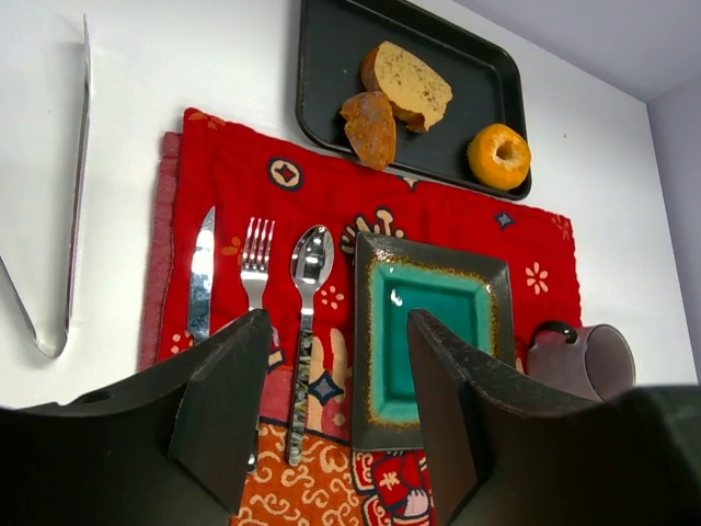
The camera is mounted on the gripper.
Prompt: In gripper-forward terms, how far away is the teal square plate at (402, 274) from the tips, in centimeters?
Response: Approx. 19.6 centimeters.

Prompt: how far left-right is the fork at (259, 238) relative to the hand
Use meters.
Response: Left: 0.079 meters.

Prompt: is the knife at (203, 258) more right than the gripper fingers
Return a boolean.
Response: False

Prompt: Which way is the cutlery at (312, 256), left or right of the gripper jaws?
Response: Left.

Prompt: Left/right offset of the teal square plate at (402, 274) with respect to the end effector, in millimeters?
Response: Right: 58 millimeters.

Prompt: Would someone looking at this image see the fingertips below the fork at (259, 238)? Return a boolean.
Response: True.

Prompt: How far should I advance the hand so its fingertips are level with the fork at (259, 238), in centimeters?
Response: Approx. 18.3 centimeters.

